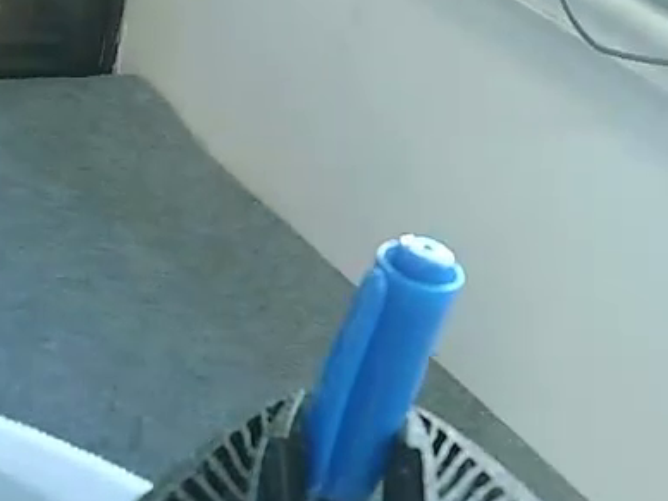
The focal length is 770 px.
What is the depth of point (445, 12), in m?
0.468
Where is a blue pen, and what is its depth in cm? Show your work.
Location: (376, 367)
Opposite edges: (305, 444), (381, 476)
Apparent span = √((381 - 305)² + (476 - 444)²) = 82 px
Real span ≈ 1.3 cm
Depth = focal length × real span / apparent span = 770 × 1.3 / 82 = 12.2 cm
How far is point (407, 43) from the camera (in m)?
0.492
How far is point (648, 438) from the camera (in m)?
0.458
